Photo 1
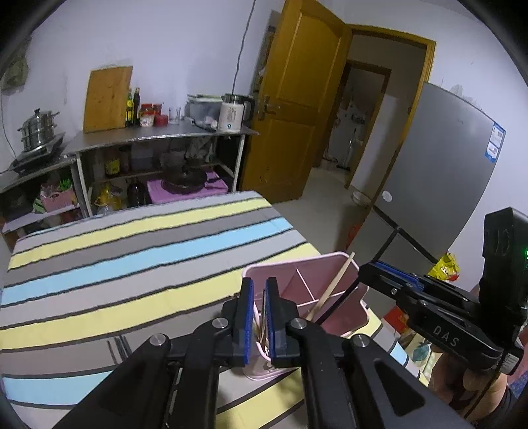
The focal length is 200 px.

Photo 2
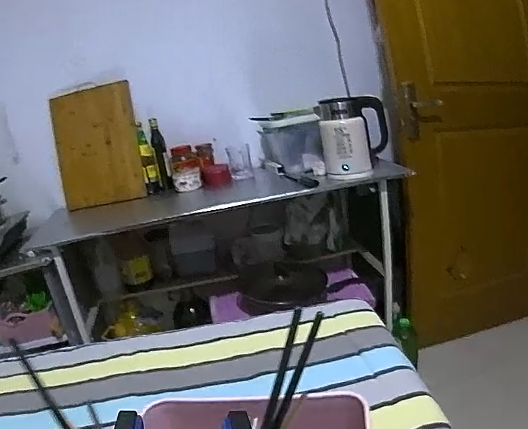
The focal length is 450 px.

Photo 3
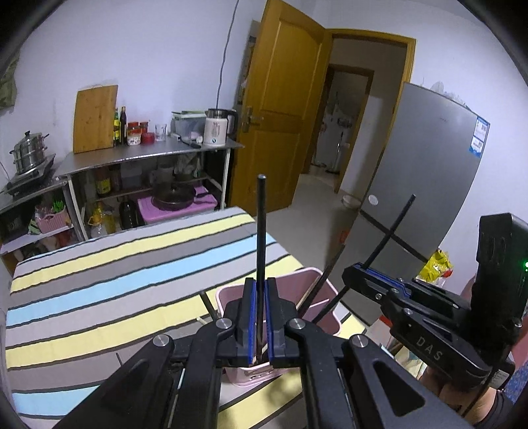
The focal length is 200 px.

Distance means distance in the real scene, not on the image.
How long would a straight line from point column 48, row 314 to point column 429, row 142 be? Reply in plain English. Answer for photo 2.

Somewhere around 1.35 metres.

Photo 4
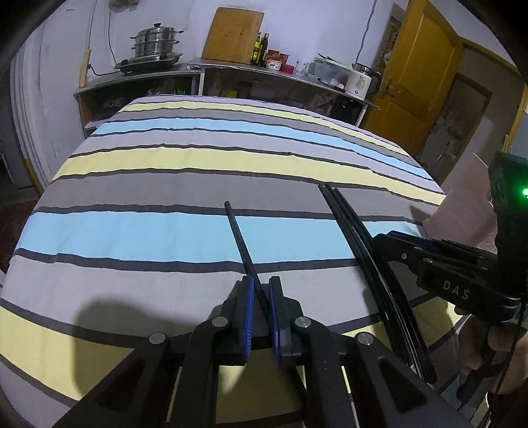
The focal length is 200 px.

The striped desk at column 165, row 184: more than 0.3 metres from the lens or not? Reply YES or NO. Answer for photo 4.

NO.

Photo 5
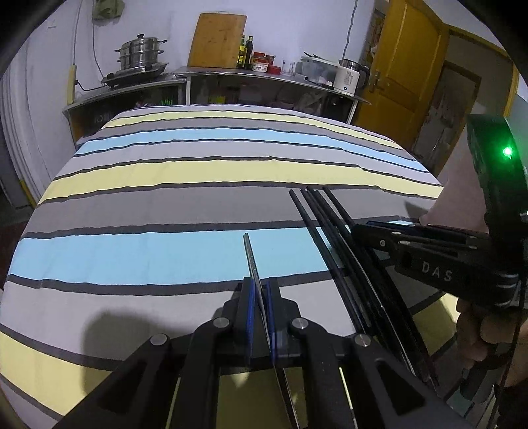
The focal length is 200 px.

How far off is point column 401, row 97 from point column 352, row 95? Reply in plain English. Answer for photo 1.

Looks like 1.26 metres.

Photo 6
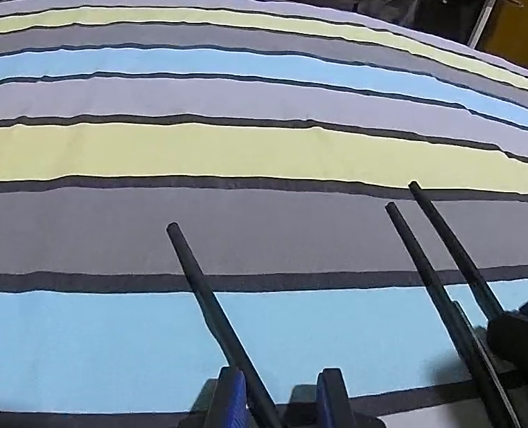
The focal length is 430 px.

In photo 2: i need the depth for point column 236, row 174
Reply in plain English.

1.61 metres.

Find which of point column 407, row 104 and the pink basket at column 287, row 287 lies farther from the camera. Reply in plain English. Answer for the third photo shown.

I think point column 407, row 104.

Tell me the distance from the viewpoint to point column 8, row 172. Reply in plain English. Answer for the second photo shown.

About 1.55 metres.

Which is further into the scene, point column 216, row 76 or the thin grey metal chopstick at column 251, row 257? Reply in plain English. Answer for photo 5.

Point column 216, row 76, it's more distant.

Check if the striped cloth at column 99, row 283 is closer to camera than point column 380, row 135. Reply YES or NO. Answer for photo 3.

YES.

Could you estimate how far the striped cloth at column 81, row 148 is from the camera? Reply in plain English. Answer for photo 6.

That's 0.19 metres.

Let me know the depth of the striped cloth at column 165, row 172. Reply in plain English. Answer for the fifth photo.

About 0.19 metres.

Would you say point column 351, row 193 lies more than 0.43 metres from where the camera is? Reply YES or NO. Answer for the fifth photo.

NO.

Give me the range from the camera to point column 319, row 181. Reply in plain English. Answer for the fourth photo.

0.22 metres from the camera.

